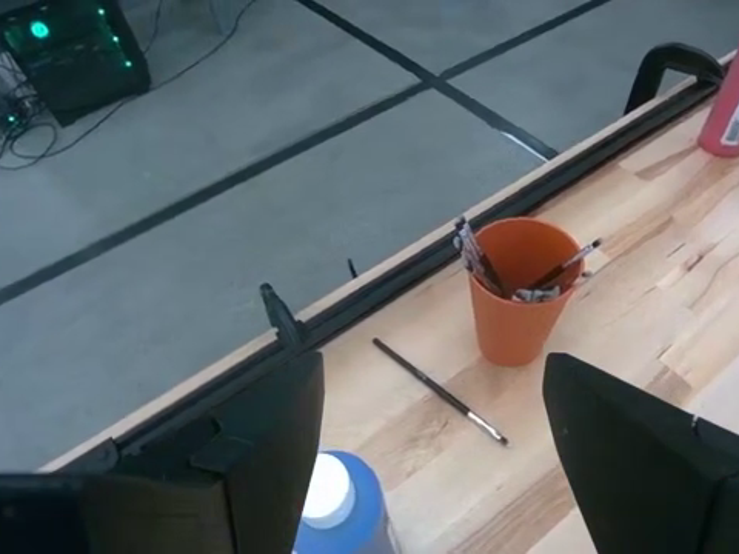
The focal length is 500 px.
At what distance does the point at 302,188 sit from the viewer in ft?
6.37

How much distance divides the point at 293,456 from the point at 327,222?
68.67 inches

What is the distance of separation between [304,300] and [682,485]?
1.55 meters

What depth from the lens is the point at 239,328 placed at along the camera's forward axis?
1.55m

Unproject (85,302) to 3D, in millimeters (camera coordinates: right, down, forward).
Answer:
(-942, 85, 1705)

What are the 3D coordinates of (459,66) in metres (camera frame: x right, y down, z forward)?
(0.433, -1.004, 2.365)

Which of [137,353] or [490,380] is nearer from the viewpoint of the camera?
[490,380]

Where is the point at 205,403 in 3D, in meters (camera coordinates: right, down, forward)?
(-0.133, 0.104, 0.414)

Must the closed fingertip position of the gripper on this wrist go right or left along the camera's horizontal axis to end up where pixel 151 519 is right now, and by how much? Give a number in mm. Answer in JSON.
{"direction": "left", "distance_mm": 35}

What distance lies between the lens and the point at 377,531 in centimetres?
23.3

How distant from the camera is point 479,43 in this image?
8.131 ft

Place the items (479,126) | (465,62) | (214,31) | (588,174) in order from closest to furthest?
(588,174) < (479,126) < (465,62) < (214,31)

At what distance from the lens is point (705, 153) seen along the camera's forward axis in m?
0.54

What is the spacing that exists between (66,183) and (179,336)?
1058mm

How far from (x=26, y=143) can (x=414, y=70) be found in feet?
6.03

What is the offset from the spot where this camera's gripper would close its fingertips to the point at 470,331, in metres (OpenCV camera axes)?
(0.073, 0.028, 0.329)

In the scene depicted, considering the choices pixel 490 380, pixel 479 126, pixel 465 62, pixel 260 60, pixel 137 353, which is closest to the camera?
pixel 490 380

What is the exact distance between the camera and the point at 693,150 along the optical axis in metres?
0.55

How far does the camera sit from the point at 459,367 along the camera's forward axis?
1.370 feet

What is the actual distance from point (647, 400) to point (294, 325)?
36.5cm

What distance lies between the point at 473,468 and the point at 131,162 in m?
2.22

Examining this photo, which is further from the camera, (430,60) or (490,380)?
(430,60)

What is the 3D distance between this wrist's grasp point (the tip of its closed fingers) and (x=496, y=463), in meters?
0.29

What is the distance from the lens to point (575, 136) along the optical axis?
6.351 feet

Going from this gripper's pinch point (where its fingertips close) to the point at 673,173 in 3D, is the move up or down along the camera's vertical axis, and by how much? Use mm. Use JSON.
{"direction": "up", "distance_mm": 135}

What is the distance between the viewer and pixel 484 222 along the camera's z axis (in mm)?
508

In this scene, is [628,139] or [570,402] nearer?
[570,402]
